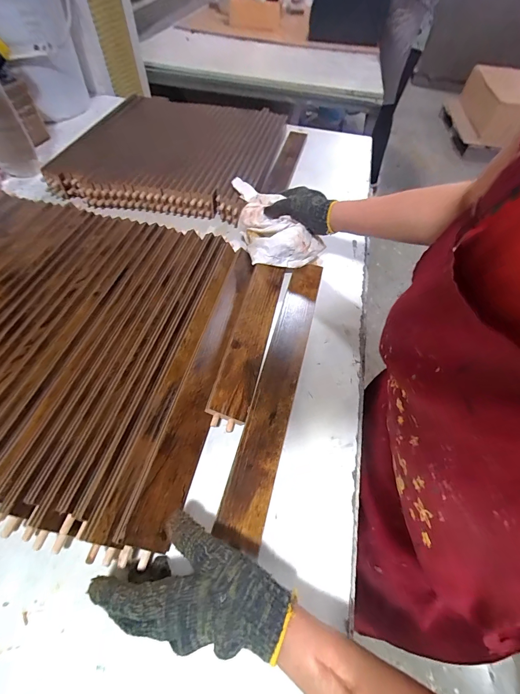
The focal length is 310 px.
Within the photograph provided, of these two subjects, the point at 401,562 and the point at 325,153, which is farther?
the point at 325,153

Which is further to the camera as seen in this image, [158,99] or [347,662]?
[158,99]

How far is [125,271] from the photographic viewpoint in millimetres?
492

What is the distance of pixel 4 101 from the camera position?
665 mm

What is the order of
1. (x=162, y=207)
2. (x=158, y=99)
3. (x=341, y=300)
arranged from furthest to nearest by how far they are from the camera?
(x=158, y=99) > (x=162, y=207) > (x=341, y=300)

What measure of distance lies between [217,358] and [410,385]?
27.8 centimetres

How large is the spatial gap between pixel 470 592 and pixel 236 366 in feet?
1.03

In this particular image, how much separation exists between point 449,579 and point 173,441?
28.2 cm

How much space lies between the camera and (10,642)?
0.28m

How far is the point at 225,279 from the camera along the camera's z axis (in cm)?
50.7

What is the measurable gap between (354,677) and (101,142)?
107.4 cm

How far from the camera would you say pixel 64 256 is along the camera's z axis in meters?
0.50

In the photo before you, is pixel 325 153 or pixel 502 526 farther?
pixel 325 153

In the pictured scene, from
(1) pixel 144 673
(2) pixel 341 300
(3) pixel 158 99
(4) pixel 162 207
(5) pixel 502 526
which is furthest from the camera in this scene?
(3) pixel 158 99

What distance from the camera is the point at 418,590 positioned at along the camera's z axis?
0.32 metres

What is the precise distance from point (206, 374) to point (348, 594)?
0.29 meters

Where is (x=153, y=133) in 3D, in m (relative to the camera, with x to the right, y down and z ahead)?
(-0.304, -0.609, 0.875)

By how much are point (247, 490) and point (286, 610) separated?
119mm

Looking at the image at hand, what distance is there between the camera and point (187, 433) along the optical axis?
0.38 meters

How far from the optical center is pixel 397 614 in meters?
0.36

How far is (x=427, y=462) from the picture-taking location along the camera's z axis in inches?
8.58

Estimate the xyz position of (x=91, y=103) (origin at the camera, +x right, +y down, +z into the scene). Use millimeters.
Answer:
(-549, -794, 1000)

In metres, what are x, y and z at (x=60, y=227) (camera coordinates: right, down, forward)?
(-0.351, -0.209, 0.539)
